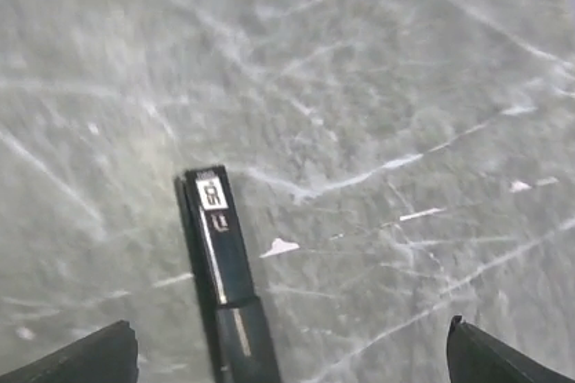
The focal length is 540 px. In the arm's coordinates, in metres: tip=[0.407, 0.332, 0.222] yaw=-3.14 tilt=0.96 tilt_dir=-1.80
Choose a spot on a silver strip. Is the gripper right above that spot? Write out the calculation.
Silver strip: pixel (224, 283)
Going straight down, the gripper lands at: (213, 313)
Error right in the image ≈ 0.006 m
Error up in the image ≈ 0.017 m
Image right, in the arm's axes = (cos(yaw), sin(yaw)) = (cos(-3.14), sin(-3.14)) = (-1.000, -0.002)
Image up, in the arm's axes = (-sin(yaw), cos(yaw)) = (0.002, -1.000)
Move = error right × image right + error up × image up = 0.006 × (-1.000, -0.002) + 0.017 × (0.002, -1.000) = (-0.006, -0.017) m
New position = tip + move = (0.407, 0.332) + (-0.006, -0.017) = (0.401, 0.315) m
Length of the move = √((-0.006)² + (-0.017)²) = 0.018 m
Lined up (within 0.02 m)? 0.018 < 0.02, so yes
